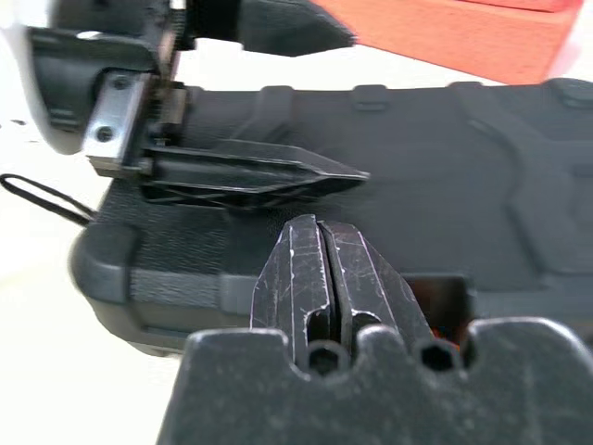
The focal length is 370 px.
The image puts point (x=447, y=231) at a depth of 5 inches.
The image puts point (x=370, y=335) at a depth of 2 inches.
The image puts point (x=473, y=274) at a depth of 4 inches.
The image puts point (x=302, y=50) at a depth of 6 inches.
